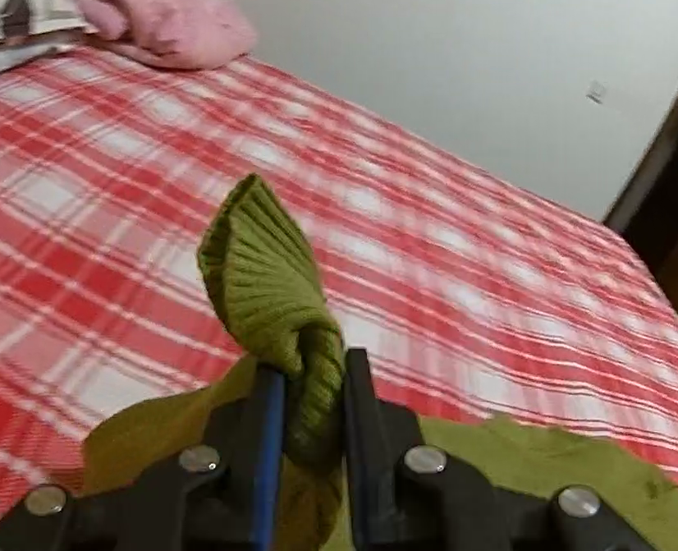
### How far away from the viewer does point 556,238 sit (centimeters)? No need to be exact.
111cm.

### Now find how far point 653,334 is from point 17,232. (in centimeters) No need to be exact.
106cm.

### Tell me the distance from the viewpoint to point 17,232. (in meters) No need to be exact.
0.34m.

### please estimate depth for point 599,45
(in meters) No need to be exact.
1.84m.

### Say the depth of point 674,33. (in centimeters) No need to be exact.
178cm.

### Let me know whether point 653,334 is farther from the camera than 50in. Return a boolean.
False

